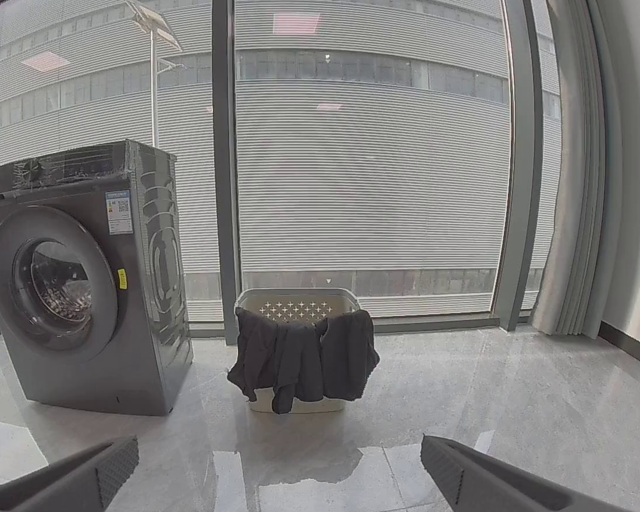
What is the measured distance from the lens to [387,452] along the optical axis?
742mm

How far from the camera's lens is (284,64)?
4.042 ft

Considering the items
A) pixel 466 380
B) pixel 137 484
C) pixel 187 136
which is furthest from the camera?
pixel 187 136

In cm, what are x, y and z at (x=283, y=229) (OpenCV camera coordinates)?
(-16.5, -12.3, 139.3)

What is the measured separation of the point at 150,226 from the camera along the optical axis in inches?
30.00

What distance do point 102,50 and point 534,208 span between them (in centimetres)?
222.4

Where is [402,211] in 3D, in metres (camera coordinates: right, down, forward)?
(0.397, -0.216, 1.464)

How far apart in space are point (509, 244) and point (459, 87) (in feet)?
2.76

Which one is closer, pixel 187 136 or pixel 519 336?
pixel 187 136

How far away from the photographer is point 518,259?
4.822 ft

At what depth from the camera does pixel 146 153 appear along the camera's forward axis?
2.407 feet

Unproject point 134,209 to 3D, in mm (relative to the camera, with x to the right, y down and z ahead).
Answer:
(-453, -124, 664)

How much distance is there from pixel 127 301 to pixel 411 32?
163.0 centimetres

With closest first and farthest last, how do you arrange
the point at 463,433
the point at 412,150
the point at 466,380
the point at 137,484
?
1. the point at 137,484
2. the point at 463,433
3. the point at 466,380
4. the point at 412,150

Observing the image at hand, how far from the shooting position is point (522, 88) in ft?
4.40

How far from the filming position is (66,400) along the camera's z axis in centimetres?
72.3

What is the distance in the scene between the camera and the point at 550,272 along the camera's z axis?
56.25 inches

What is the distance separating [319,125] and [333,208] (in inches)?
14.88

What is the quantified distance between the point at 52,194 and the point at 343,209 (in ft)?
3.74

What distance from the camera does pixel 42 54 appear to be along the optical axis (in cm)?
99.1

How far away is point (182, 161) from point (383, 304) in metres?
1.19
